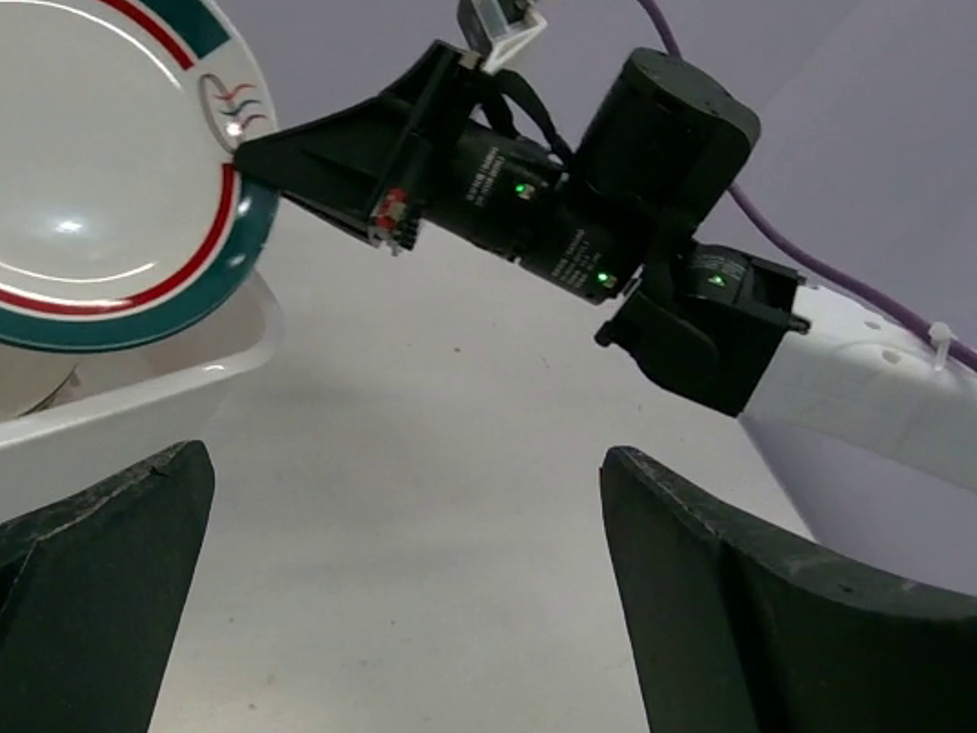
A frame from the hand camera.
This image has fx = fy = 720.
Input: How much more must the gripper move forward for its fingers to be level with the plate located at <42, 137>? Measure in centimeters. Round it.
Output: 21 cm
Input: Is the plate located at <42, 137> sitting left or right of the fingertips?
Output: left
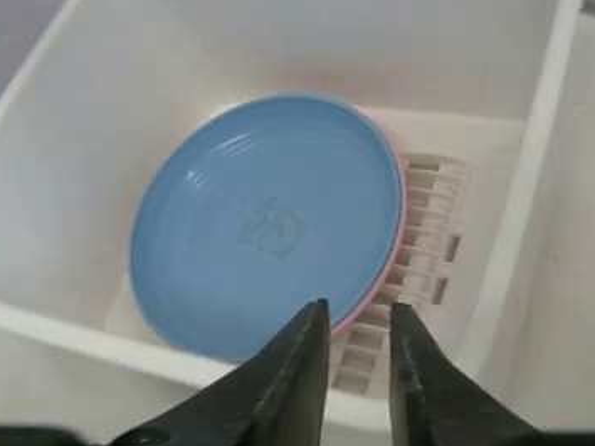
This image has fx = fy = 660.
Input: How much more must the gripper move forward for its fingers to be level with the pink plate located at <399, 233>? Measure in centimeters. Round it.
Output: 18 cm
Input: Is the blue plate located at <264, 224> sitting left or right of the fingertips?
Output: left
